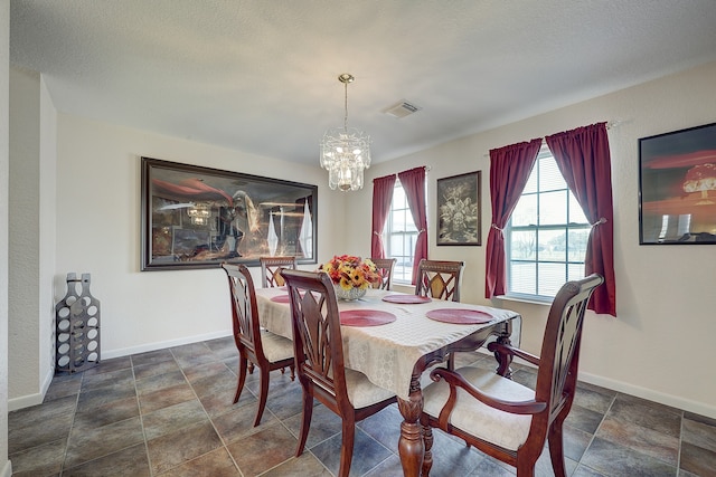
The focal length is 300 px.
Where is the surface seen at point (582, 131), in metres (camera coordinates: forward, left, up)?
(2.62, -1.99, 0.95)

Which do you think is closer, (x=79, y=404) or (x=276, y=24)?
(x=276, y=24)

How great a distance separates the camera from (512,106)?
2.81m

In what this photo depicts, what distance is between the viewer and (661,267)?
2.29 meters

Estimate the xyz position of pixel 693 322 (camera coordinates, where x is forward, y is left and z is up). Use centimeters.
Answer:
(216, -246, -62)

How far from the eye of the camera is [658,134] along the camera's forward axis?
7.55ft

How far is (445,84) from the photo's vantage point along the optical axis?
2.42m

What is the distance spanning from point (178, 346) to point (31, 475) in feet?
6.62

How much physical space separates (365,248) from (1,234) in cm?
388

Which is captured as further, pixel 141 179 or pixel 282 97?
pixel 141 179

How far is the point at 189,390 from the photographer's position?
2477 mm

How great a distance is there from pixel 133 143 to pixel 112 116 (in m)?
0.34

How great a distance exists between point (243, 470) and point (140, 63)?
9.08ft

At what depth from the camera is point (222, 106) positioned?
282 centimetres

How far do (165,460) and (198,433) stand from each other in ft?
0.80

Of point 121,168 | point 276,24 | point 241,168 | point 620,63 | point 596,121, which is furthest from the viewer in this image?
point 241,168

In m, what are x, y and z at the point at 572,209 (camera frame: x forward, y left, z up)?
(2.81, -2.04, 0.28)

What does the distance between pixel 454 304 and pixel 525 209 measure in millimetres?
1627

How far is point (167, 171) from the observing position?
3496 mm

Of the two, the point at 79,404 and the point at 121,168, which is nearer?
the point at 79,404

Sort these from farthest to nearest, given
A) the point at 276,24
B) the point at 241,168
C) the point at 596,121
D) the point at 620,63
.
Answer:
the point at 241,168 > the point at 596,121 > the point at 620,63 > the point at 276,24

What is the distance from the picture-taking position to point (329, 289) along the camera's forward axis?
1378mm

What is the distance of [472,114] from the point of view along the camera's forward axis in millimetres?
2996
